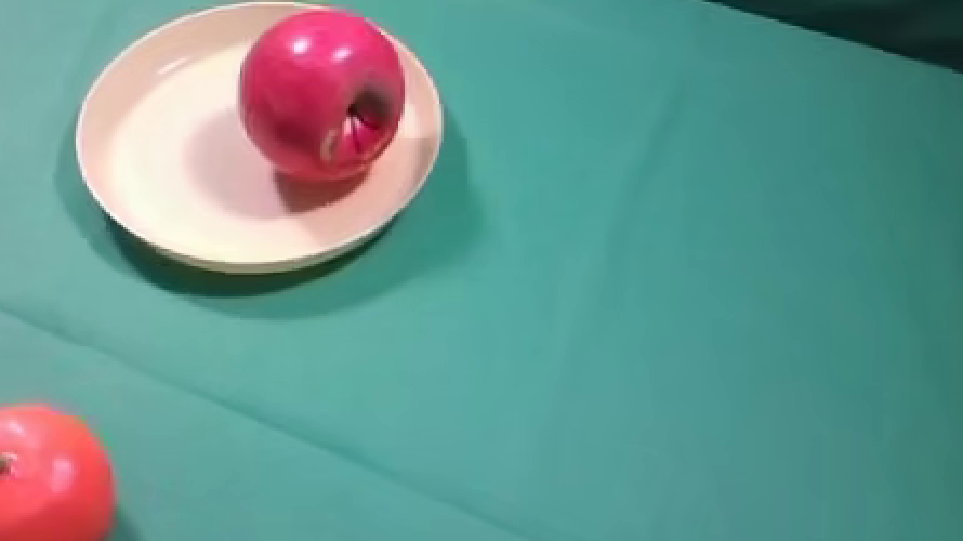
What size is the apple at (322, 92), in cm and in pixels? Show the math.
Physical size ≈ 7.8 cm
Edges: (322, 9), (322, 182)
Size in pixels = 182 - 9 = 173 px
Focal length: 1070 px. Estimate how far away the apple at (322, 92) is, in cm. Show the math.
Distance = focal length × physical size / size in pixels = 1070 × 7.8 / 173 = 48.2 cm
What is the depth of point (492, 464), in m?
0.460
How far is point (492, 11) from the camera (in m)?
0.620
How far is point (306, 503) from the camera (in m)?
0.450
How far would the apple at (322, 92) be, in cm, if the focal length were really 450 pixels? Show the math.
Distance = focal length × physical size / size in pixels = 450 × 7.8 / 173 = 20.3 cm
